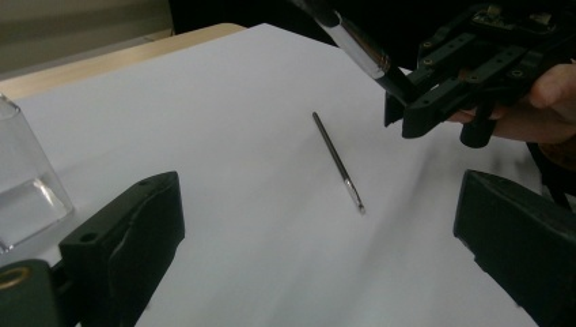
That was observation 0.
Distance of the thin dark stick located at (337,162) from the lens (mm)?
288
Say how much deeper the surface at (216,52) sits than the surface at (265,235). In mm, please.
241
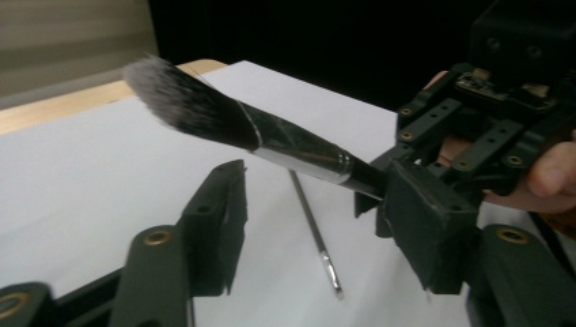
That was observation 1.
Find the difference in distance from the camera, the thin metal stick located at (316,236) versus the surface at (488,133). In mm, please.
97
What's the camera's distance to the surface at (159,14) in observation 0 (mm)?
1591
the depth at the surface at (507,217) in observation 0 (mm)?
72
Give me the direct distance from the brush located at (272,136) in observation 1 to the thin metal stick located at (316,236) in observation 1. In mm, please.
192
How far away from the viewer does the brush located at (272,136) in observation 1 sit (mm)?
66
